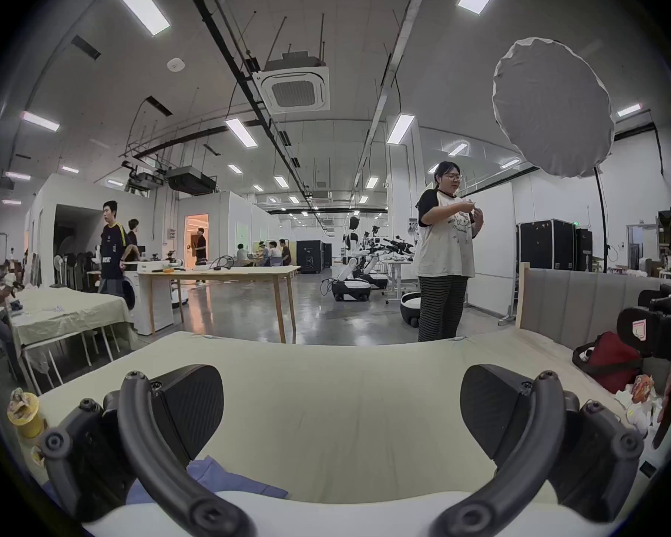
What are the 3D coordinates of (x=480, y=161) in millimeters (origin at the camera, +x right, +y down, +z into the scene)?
(5440, -4022, 5973)

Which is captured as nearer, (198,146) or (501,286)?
(501,286)

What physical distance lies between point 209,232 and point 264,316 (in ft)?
16.278

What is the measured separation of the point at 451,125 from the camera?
5060 mm

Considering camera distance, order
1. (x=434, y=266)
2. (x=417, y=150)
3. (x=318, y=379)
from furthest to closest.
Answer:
1. (x=417, y=150)
2. (x=434, y=266)
3. (x=318, y=379)

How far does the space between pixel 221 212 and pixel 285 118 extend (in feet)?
12.016

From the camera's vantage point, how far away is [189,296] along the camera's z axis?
3.976 m

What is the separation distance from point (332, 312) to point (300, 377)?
253.7cm

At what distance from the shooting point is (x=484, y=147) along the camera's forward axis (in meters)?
5.621

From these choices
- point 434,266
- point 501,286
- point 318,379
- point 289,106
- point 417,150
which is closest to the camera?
point 318,379

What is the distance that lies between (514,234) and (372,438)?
8.889 ft

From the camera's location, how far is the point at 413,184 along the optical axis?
546.8cm

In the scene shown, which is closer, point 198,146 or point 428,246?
point 428,246

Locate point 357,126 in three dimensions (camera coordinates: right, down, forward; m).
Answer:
(0.671, -4.563, 5.765)

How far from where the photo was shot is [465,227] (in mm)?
1290

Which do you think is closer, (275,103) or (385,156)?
(275,103)

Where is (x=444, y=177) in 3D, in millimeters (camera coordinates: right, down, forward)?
(801, -669, 1326)

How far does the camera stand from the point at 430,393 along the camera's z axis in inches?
20.72

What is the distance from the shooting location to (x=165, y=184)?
5348 millimetres

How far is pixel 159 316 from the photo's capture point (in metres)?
1.908

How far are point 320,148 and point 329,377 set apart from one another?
793.3 centimetres

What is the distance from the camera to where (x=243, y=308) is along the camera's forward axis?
3.396 m

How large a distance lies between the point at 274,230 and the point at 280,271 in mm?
6396
